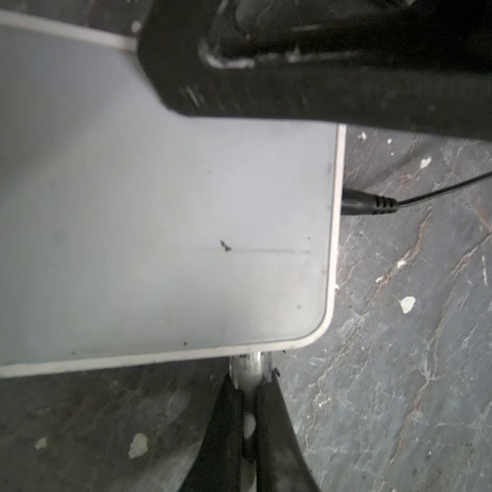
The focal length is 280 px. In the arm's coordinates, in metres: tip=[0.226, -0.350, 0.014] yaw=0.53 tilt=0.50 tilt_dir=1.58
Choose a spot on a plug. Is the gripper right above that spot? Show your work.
Plug: pixel (249, 368)
Where the gripper would land: (247, 392)
Offset right in the picture ≈ -0.002 m
Offset up in the picture ≈ 0.014 m
Picture right, in the arm's axes = (cos(yaw), sin(yaw)) = (cos(0.53), sin(0.53)) = (0.863, 0.506)
Picture up, in the arm's axes = (-sin(yaw), cos(yaw)) = (-0.506, 0.863)
Move = offset right · picture right + offset up · picture up = -0.002 · (0.863, 0.506) + 0.014 · (-0.506, 0.863) = (-0.009, 0.011) m
Target = tip + move = (0.226, -0.350) + (-0.009, 0.011) = (0.217, -0.339) m
Length of the move = √((-0.009)² + 0.011²) = 0.014 m
Lined up (within 0.02 m)? 0.014 < 0.02, so yes
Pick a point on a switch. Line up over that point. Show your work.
Switch: pixel (95, 204)
Where the gripper would land: (247, 392)
Offset right in the picture ≈ -0.043 m
Offset up in the picture ≈ 0.059 m
Picture right, in the arm's axes = (cos(yaw), sin(yaw)) = (cos(0.53), sin(0.53)) = (0.863, 0.506)
Picture up, in the arm's axes = (-sin(yaw), cos(yaw)) = (-0.506, 0.863)
Move = offset right · picture right + offset up · picture up = -0.043 · (0.863, 0.506) + 0.059 · (-0.506, 0.863) = (-0.067, 0.029) m
Target = tip + move = (0.226, -0.350) + (-0.067, 0.029) = (0.159, -0.321) m
Length of the move = √((-0.067)² + 0.029²) = 0.073 m
Already lined up (within 0.02 m)? 0.073 ≥ 0.02, so no
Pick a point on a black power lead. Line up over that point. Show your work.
Black power lead: pixel (368, 203)
Where the gripper would land: (247, 392)
Offset right in the picture ≈ 0.043 m
Offset up in the picture ≈ 0.061 m
Picture right, in the arm's axes = (cos(yaw), sin(yaw)) = (cos(0.53), sin(0.53)) = (0.863, 0.506)
Picture up, in the arm's axes = (-sin(yaw), cos(yaw)) = (-0.506, 0.863)
Move = offset right · picture right + offset up · picture up = 0.043 · (0.863, 0.506) + 0.061 · (-0.506, 0.863) = (0.006, 0.074) m
Target = tip + move = (0.226, -0.350) + (0.006, 0.074) = (0.232, -0.276) m
Length of the move = √(0.006² + 0.074²) = 0.074 m
Already lined up (within 0.02 m)? 0.074 ≥ 0.02, so no
